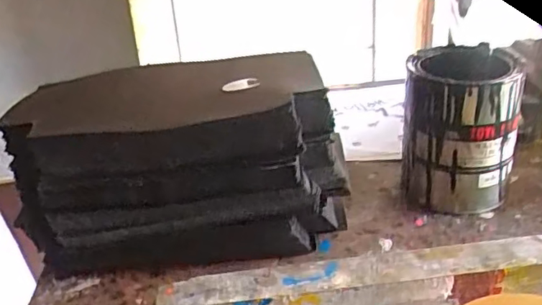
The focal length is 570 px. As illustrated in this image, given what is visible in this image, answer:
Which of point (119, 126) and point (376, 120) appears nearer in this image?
point (119, 126)

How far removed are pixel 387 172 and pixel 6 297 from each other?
132.3cm

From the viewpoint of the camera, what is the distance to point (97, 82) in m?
0.592

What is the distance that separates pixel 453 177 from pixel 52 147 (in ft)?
1.201

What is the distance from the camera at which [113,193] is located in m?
0.476

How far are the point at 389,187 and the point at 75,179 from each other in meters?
0.324

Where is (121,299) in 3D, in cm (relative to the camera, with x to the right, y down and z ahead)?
(-13.1, 12.9, 50.0)

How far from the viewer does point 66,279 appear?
520 mm

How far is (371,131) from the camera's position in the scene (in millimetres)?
732

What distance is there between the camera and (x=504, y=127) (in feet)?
1.719

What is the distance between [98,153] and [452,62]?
354 millimetres

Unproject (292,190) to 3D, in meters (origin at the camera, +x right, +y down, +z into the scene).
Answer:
(0.018, 0.032, 0.484)

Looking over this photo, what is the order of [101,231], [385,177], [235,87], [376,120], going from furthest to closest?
1. [376,120]
2. [385,177]
3. [235,87]
4. [101,231]

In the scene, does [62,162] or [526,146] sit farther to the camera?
[526,146]

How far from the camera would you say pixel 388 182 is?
0.623m

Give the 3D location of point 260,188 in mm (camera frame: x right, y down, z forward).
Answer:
(-9, 31, 483)

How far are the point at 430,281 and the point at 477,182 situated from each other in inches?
6.29

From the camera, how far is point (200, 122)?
47.8 cm

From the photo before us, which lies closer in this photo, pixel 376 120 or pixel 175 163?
pixel 175 163

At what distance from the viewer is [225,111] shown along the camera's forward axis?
483 mm

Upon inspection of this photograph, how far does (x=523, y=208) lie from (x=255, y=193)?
275mm

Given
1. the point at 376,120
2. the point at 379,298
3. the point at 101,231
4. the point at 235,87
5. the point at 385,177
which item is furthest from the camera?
the point at 376,120

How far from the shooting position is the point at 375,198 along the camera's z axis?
60.6 cm
